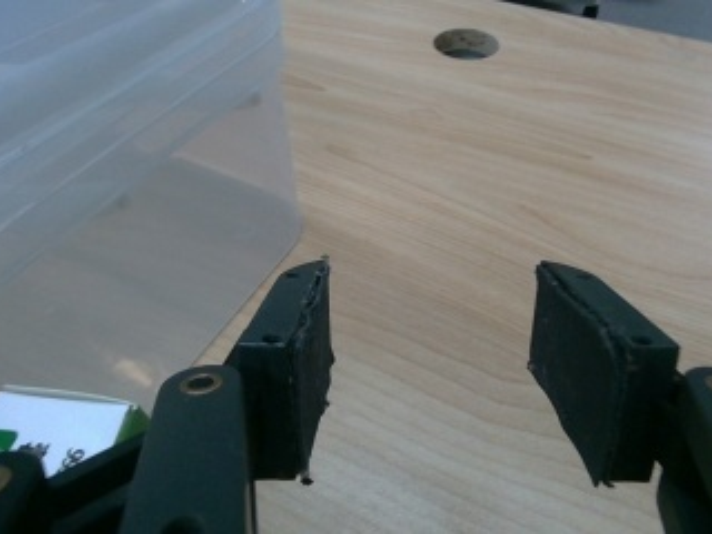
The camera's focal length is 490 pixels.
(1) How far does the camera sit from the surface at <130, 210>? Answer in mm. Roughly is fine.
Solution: ~143 mm.
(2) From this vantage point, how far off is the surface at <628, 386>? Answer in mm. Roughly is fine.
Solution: ~67 mm.
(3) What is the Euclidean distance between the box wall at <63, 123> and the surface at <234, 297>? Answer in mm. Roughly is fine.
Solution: ~106 mm.
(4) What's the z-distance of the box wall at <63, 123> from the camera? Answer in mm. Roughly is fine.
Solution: ~114 mm.
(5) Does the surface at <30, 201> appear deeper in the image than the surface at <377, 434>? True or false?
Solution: False.
